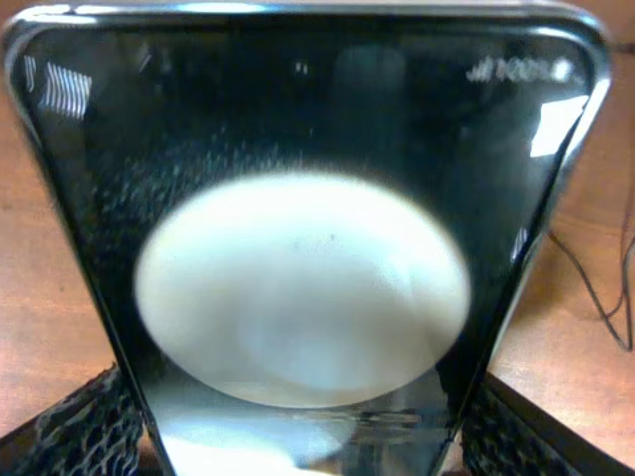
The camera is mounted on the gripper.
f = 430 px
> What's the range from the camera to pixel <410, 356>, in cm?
9 centimetres
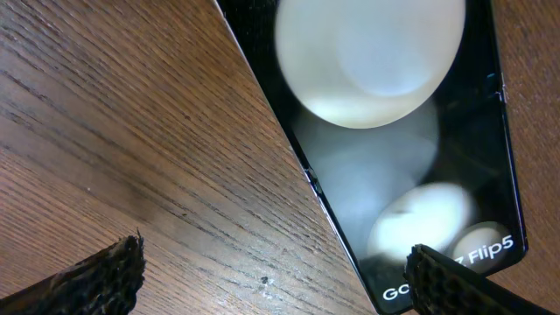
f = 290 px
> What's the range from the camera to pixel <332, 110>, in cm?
9 centimetres
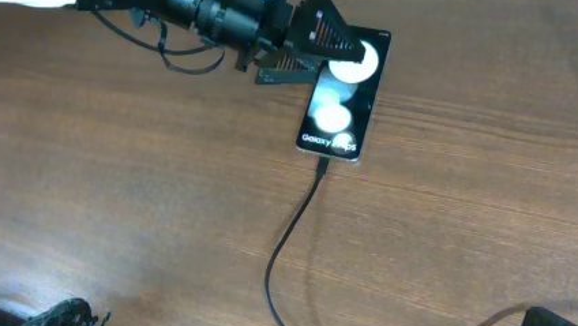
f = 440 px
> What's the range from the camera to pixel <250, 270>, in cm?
46 centimetres
